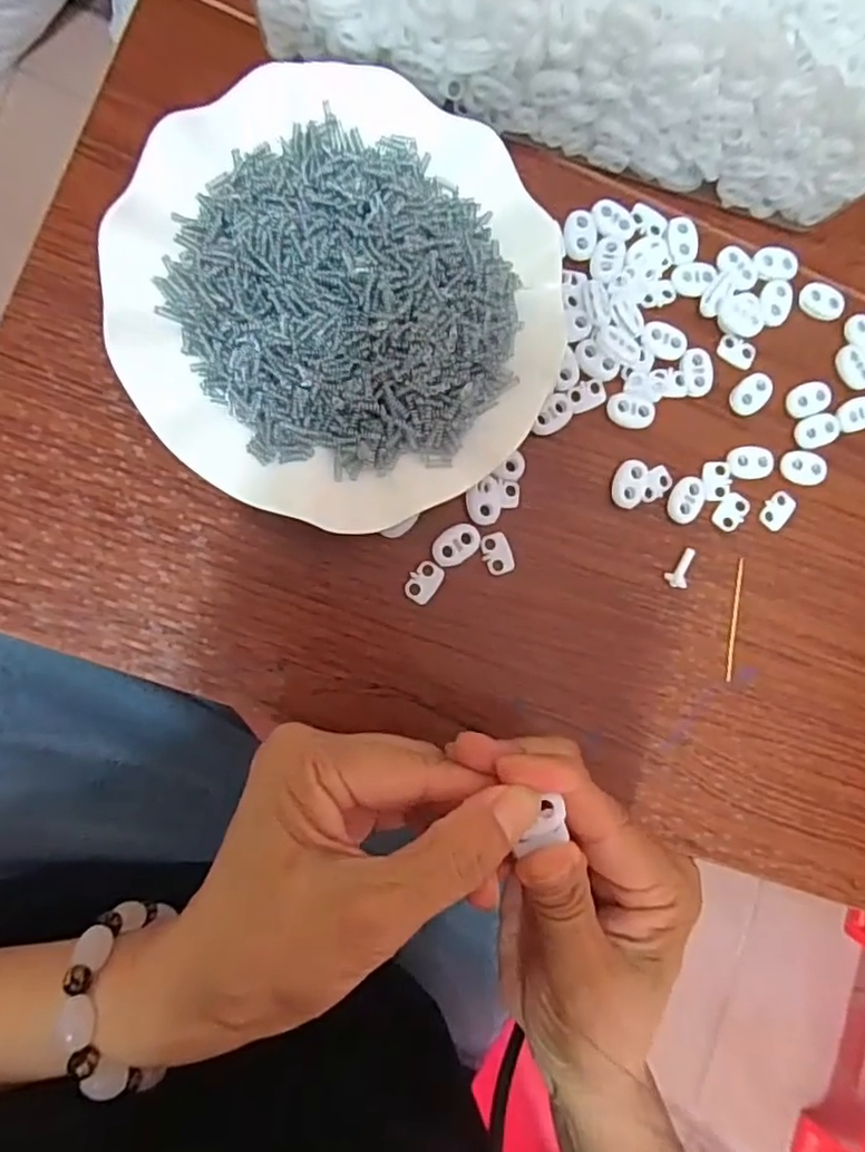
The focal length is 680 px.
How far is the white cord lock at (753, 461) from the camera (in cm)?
32.4
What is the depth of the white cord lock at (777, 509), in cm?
32.7
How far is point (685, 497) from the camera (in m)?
0.318
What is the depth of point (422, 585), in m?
0.299
